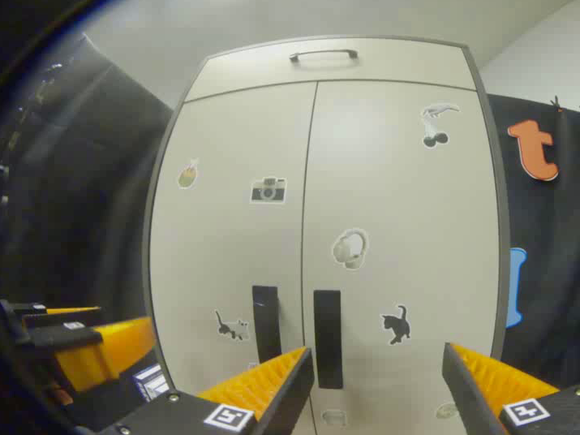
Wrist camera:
Which is nearer to us in this shot, the curved handle near (352, 53) or the surface at (276, 239)?
surface at (276, 239)
Give the depth of the black cat near (397, 324) relative to the camera. Answer in inches. Just the number.
9.9
Tell me how far into the scene the surface at (496, 342) sits, measured from the camera. Answer in inches. Just the number.
8.0
What is the depth value of the surface at (491, 338)? Answer in inches. Just the number.
8.2
Looking at this photo, what's the depth of the surface at (506, 277)? Answer in inches. Just the number.
8.6
The black cat near (397, 324) from the curved handle near (352, 53), distance? Answer in inches. Just the number.
19.2
